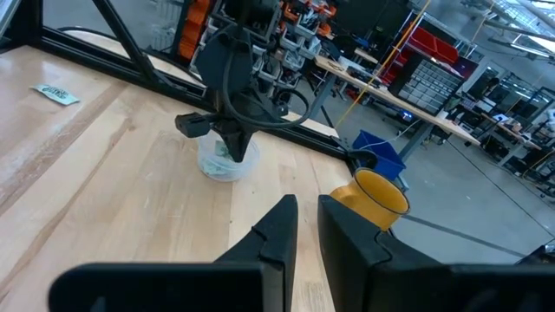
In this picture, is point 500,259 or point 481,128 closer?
point 500,259

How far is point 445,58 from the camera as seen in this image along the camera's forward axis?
3932 millimetres

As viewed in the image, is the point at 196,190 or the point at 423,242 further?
the point at 423,242

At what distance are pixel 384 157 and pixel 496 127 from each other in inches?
145.67

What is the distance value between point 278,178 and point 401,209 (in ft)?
0.727

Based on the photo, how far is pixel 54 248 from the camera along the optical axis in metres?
0.272

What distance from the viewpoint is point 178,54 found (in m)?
2.373

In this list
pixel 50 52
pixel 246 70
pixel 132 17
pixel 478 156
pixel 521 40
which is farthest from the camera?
pixel 478 156

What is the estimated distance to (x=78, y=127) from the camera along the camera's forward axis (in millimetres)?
410

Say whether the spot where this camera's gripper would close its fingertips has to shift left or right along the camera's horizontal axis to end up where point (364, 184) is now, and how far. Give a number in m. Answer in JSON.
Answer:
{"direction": "right", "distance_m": 0.146}

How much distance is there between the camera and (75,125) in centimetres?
41.2

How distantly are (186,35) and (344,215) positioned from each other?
2.561 meters

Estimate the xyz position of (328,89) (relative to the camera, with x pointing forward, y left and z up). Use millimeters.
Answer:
(2586, -456, 624)

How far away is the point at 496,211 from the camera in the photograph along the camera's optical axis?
365.9cm

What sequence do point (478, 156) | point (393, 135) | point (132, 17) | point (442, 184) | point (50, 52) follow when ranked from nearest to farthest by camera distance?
point (50, 52), point (132, 17), point (442, 184), point (393, 135), point (478, 156)

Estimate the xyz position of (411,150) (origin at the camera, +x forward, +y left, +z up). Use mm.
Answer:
(2971, -1412, 73)

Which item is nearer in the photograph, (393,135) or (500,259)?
(500,259)

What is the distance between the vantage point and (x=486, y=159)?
213.77 inches

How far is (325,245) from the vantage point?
0.306 feet

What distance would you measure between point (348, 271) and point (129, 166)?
1.307ft

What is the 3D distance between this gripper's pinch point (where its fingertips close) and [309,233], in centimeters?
36.5

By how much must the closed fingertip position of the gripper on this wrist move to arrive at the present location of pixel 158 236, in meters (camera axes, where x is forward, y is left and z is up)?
(0.224, 0.155, -0.076)

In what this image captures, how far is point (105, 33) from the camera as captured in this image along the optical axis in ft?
2.241

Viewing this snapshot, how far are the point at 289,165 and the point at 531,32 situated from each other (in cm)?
613.8

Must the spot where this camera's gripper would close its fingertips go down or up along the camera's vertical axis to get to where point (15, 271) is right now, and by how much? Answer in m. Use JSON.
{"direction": "down", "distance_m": 0.083}

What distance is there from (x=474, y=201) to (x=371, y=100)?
2.142m

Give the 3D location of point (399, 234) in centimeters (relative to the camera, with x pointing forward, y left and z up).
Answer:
(224.0, -96.8, -62.1)
